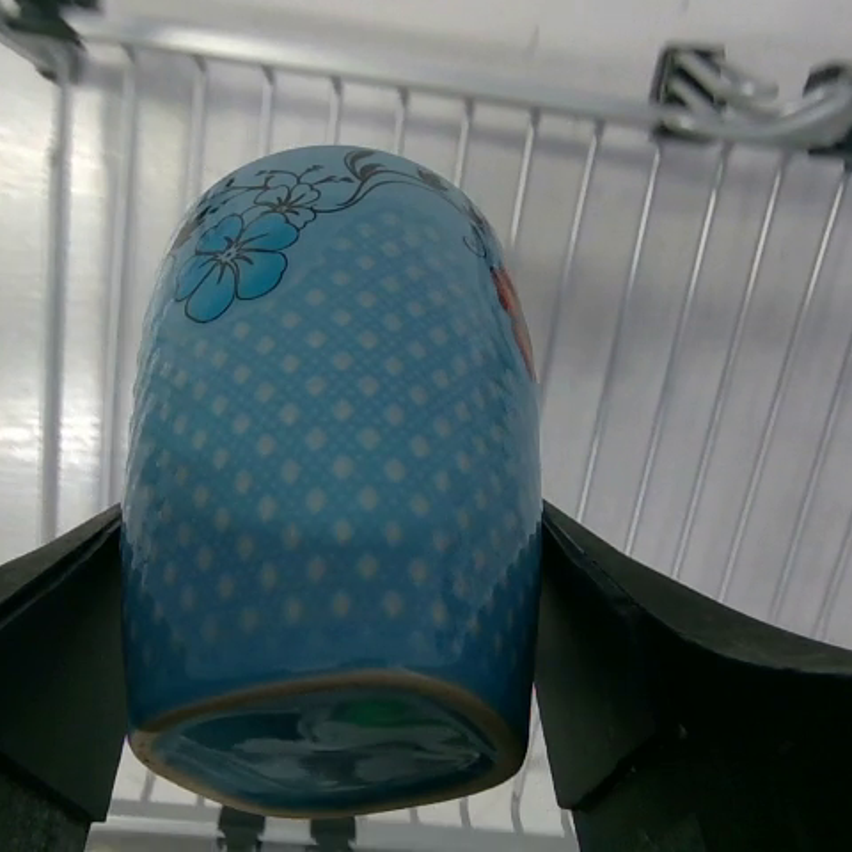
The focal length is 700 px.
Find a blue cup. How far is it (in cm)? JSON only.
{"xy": [334, 497], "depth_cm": 8.9}
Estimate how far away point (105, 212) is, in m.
0.293
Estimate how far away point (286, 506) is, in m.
0.088
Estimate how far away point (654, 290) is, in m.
0.307
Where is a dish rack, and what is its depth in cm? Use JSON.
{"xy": [709, 238], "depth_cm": 30.3}
